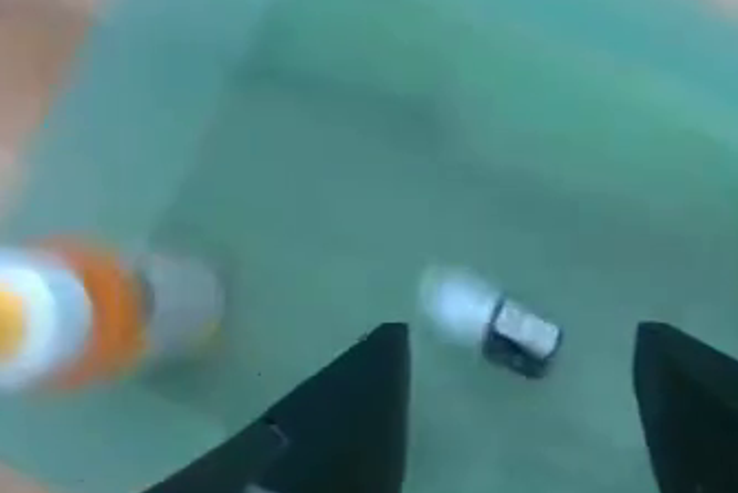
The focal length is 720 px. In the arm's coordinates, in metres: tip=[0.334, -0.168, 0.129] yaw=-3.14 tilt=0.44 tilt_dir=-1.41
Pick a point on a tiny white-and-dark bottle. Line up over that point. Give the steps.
Tiny white-and-dark bottle: pixel (496, 319)
Spot straight below the gripper: (532, 326)
Gap right in the image ≈ -0.012 m
Gap up in the image ≈ 0.002 m
Image right, in the arm's axes = (cos(yaw), sin(yaw)) = (cos(-3.14), sin(-3.14)) = (-1.000, -0.002)
Image up, in the arm's axes = (-sin(yaw), cos(yaw)) = (0.002, -1.000)
Move = gap right * image right + gap up * image up = -0.012 * (-1.000, -0.002) + 0.002 * (0.002, -1.000) = (0.012, -0.002) m
Goal = tip + move = (0.334, -0.168) + (0.012, -0.002) = (0.346, -0.170) m
Length of the move = sqrt(0.012^2 + (-0.002)^2) = 0.012 m
Lined up already (within 0.02 m)? 0.012 < 0.02, so yes
